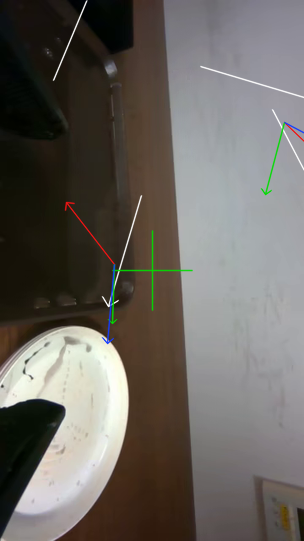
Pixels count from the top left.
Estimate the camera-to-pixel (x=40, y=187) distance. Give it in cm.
30.5
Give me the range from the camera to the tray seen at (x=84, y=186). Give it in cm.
36.9
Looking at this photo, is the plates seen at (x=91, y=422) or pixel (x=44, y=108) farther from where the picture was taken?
plates seen at (x=91, y=422)
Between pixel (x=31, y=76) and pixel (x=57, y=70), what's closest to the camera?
pixel (x=31, y=76)
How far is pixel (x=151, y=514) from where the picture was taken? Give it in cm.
42.6
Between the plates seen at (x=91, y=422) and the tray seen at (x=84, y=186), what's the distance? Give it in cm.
29.7
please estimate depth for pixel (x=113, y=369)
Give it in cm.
35.0
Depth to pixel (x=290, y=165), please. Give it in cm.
55.2
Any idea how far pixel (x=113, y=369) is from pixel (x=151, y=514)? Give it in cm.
27.3
